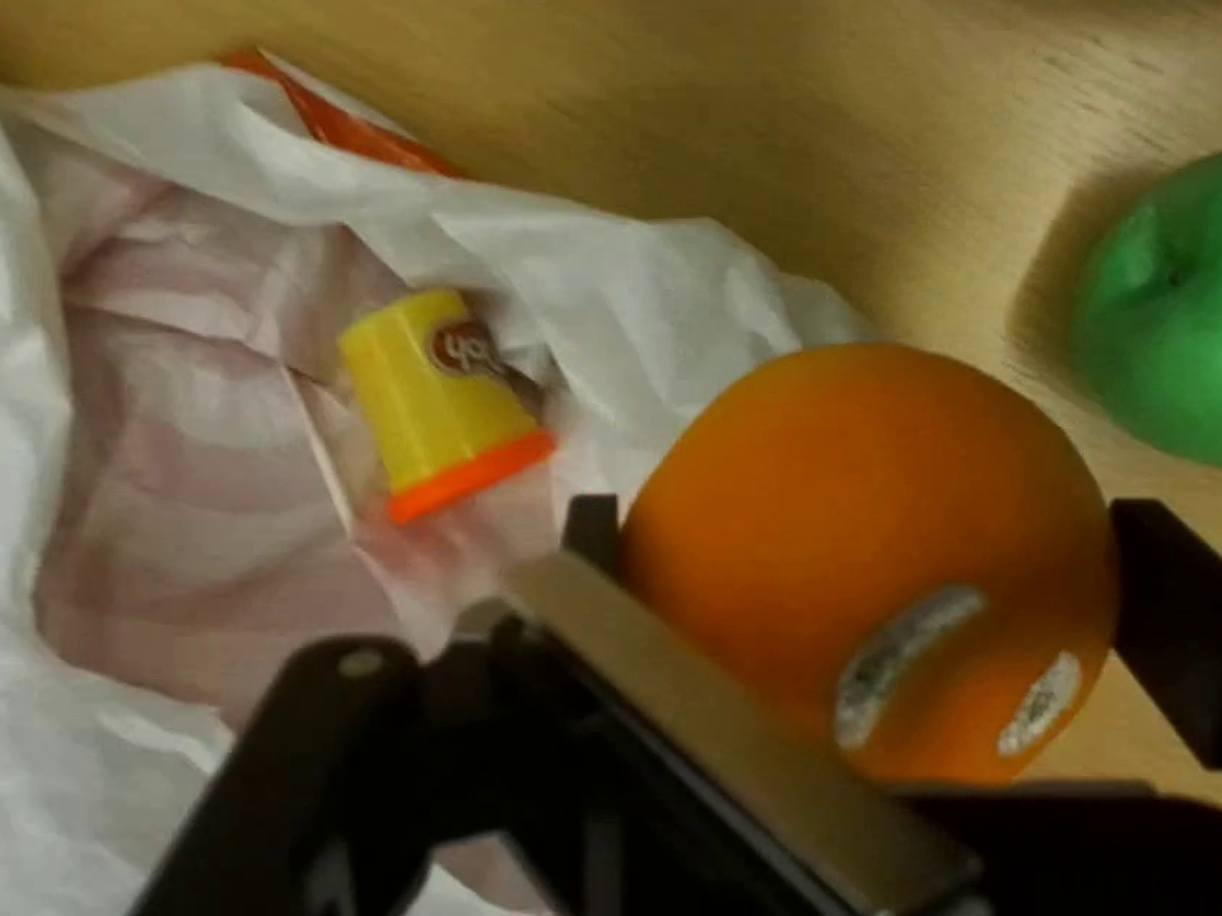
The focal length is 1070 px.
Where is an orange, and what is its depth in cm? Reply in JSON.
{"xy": [873, 546], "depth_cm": 13.2}
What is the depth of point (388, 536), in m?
0.312
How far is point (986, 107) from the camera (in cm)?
30.1
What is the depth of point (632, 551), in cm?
14.6
